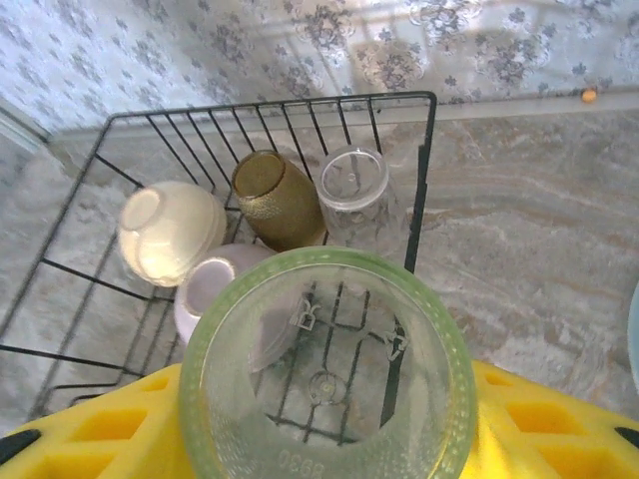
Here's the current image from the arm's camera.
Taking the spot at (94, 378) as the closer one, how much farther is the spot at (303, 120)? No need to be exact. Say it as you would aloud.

Three inches.

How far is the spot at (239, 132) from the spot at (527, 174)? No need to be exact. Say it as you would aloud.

Fourteen inches.

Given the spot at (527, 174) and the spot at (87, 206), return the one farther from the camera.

The spot at (87, 206).

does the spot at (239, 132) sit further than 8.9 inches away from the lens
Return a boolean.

True

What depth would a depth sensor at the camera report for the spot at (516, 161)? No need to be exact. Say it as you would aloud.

Fourteen inches.

